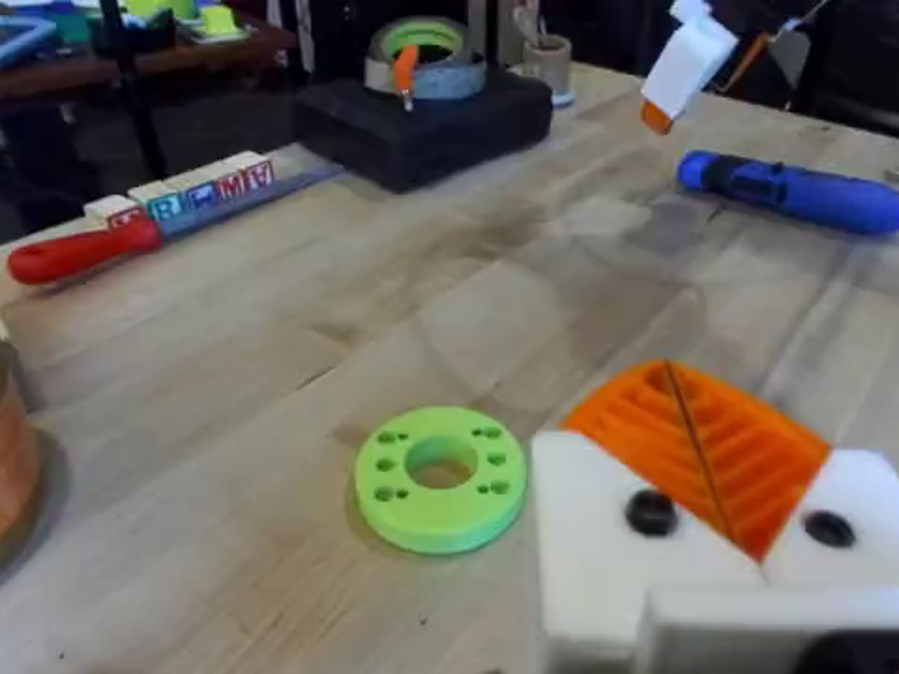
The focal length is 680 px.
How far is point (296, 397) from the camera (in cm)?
41.8
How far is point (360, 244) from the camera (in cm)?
57.1
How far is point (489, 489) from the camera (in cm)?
34.2
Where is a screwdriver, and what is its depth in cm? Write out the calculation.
Position in the image: (849, 205)
Edge pixels: (804, 219), (813, 171)
Size in pixels = sqrt((813 - 804)**2 + (219 - 171)**2) = 49 px
Real size ~ 4.3 cm
Distance from the camera = focal length * real size / size in pixels = 680 * 4.3 / 49 = 59.7 cm
